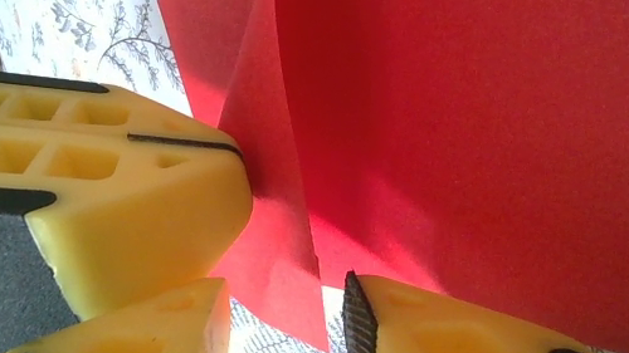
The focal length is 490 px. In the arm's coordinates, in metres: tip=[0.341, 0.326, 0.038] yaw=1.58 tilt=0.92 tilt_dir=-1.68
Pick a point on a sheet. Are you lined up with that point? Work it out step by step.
Sheet: at (482, 34)
Going straight down, the gripper lands at: (317, 282)
Gap right in the picture: about 0.018 m
Gap up in the picture: about 0.050 m
Picture right, in the arm's axes = (cos(yaw), sin(yaw)) = (cos(1.58), sin(1.58)) = (-0.009, 1.000)
Picture up, in the arm's axes = (-sin(yaw), cos(yaw)) = (-1.000, -0.009)
Move = gap right * picture right + gap up * picture up = 0.018 * (-0.009, 1.000) + 0.050 * (-1.000, -0.009) = (-0.050, 0.018) m
New position = tip + move = (0.341, 0.326) + (-0.050, 0.018) = (0.291, 0.344) m
Length of the move = sqrt((-0.050)^2 + 0.018^2) = 0.053 m
Lined up (within 0.02 m)? 0.053 >= 0.02, so no
